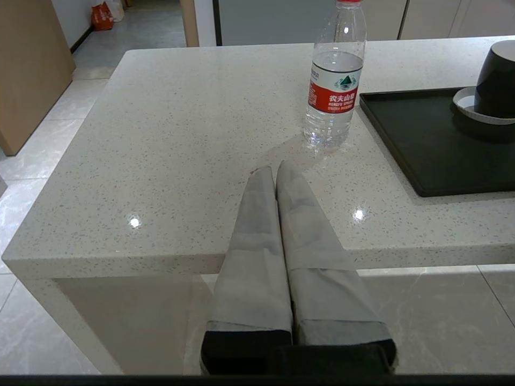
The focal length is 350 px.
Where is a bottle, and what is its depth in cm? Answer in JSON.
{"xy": [340, 44], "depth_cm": 40.5}
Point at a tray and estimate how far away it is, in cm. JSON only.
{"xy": [460, 156], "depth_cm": 47.2}
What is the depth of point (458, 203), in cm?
41.2
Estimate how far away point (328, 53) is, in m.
0.41
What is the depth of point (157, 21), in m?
3.18
